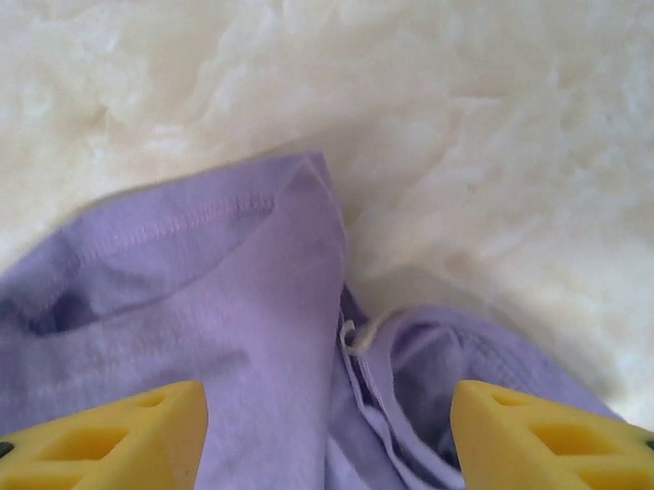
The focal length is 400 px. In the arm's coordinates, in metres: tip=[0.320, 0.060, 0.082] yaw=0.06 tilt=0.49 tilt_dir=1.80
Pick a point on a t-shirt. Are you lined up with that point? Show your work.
T-shirt: at (255, 328)
Spot straight below the gripper: (341, 353)
Error right in the image ≈ -0.033 m
Error up in the image ≈ 0.008 m
Image right, in the arm's axes = (cos(yaw), sin(yaw)) = (cos(0.06), sin(0.06)) = (0.998, 0.060)
Image up, in the arm's axes = (-sin(yaw), cos(yaw)) = (-0.060, 0.998)
Move = error right × image right + error up × image up = -0.033 × (0.998, 0.060) + 0.008 × (-0.060, 0.998) = (-0.033, 0.006) m
Target = tip + move = (0.320, 0.060) + (-0.033, 0.006) = (0.287, 0.066) m
Length of the move = √((-0.033)² + 0.006²) = 0.034 m
Lined up (within 0.02 m)? 0.034 ≥ 0.02, so no
